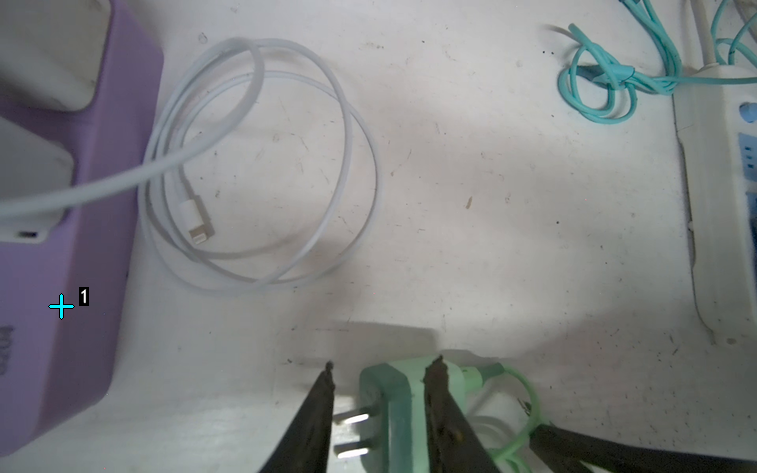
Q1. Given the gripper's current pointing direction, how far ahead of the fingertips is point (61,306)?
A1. 0.008 m

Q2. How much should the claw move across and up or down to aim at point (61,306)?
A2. left: 0.104 m; up: 0.027 m

